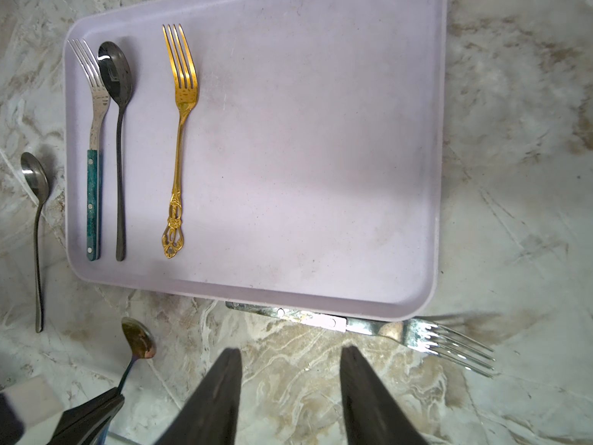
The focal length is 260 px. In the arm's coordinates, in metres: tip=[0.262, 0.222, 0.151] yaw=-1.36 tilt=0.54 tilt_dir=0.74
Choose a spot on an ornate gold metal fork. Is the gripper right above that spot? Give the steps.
Ornate gold metal fork: at (181, 60)
Spot straight below the gripper: (338, 276)
Gap right in the image ≈ -0.147 m
Gap up in the image ≈ 0.187 m
Image right, in the arm's axes = (cos(yaw), sin(yaw)) = (cos(-1.36), sin(-1.36)) = (0.209, -0.978)
Image up, in the arm's axes = (-sin(yaw), cos(yaw)) = (0.978, 0.209)
Move = gap right · image right + gap up · image up = -0.147 · (0.209, -0.978) + 0.187 · (0.978, 0.209) = (0.152, 0.183) m
Target = tip + move = (0.262, 0.222) + (0.152, 0.183) = (0.414, 0.405) m
Distance to move = √(0.152² + 0.183²) = 0.238 m
Lined up (within 0.02 m)? 0.238 ≥ 0.02, so no
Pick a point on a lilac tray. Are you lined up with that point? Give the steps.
Lilac tray: at (311, 159)
Spot straight below the gripper: (338, 276)
Gap right in the image ≈ -0.025 m
Gap up in the image ≈ 0.095 m
Image right, in the arm's axes = (cos(yaw), sin(yaw)) = (cos(-1.36), sin(-1.36)) = (0.209, -0.978)
Image up, in the arm's axes = (-sin(yaw), cos(yaw)) = (0.978, 0.209)
Move = gap right · image right + gap up · image up = -0.025 · (0.209, -0.978) + 0.095 · (0.978, 0.209) = (0.088, 0.044) m
Target = tip + move = (0.262, 0.222) + (0.088, 0.044) = (0.350, 0.266) m
Distance to move = √(0.088² + 0.044²) = 0.098 m
Lined up (within 0.02 m)? 0.098 ≥ 0.02, so no
